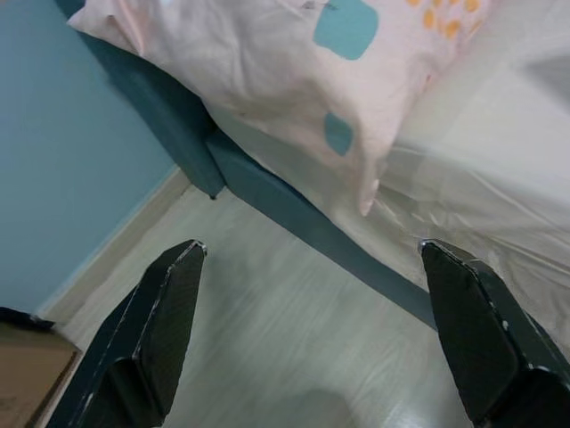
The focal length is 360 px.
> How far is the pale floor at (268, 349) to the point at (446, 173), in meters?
0.49 meters
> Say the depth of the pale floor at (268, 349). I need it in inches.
27 inches
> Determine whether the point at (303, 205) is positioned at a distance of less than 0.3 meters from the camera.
No
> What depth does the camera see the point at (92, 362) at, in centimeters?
7 centimeters
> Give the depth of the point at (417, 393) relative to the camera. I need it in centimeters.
61 centimeters
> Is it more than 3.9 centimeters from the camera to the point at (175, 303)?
Yes
